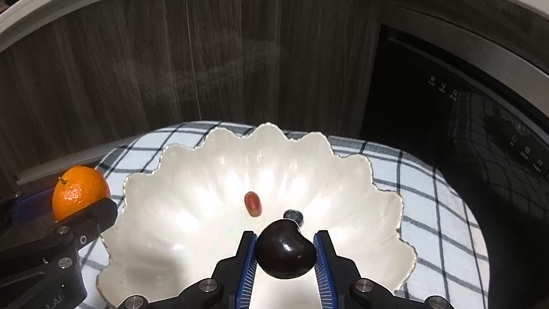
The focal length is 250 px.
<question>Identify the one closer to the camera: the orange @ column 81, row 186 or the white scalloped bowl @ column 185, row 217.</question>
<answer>It's the orange.</answer>
